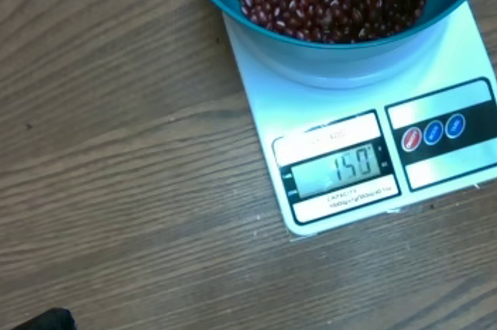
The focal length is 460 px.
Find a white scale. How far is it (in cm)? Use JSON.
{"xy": [383, 126], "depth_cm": 28.4}
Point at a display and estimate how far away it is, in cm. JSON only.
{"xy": [346, 167], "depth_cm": 28.4}
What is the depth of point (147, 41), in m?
0.314
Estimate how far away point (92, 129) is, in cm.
30.6
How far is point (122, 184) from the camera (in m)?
0.301
